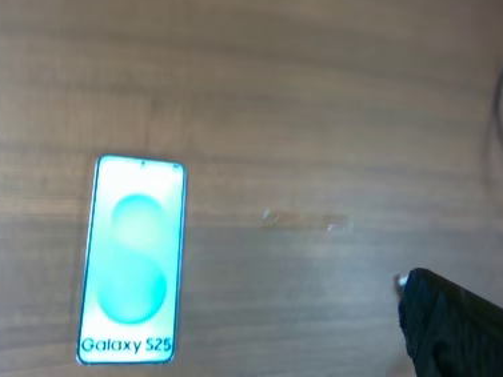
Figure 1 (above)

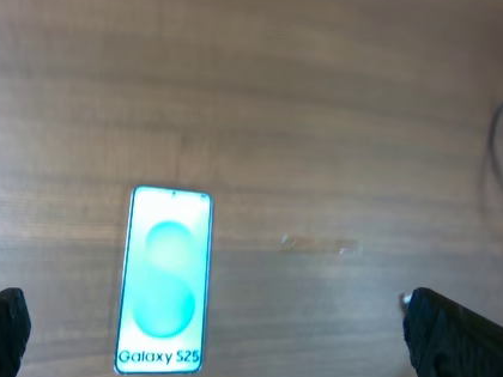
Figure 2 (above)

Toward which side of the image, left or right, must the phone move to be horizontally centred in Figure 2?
Right.

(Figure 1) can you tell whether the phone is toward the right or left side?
Left.

